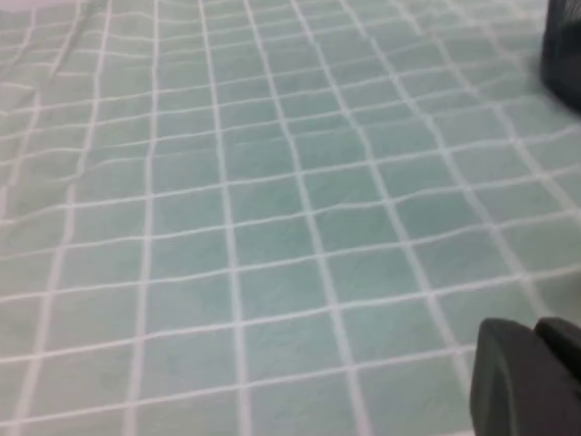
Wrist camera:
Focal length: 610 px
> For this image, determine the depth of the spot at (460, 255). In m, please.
~0.315 m
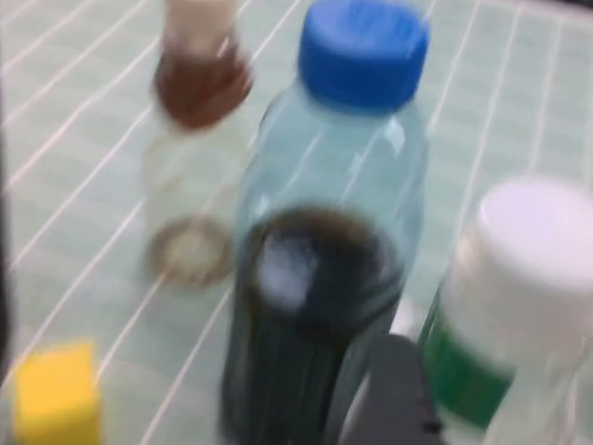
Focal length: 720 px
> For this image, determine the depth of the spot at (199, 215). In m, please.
~0.366 m
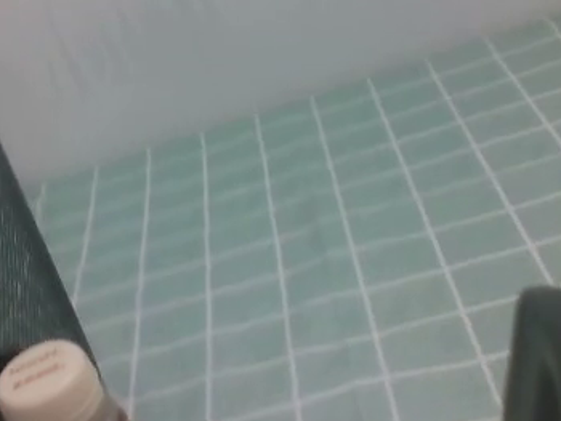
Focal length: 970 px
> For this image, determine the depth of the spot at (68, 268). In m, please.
~0.695 m
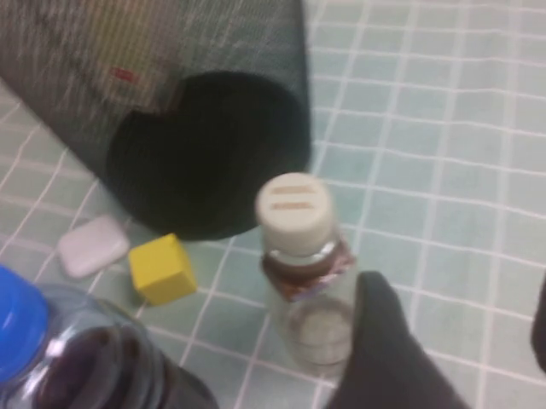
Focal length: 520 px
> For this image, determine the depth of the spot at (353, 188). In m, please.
~0.455 m
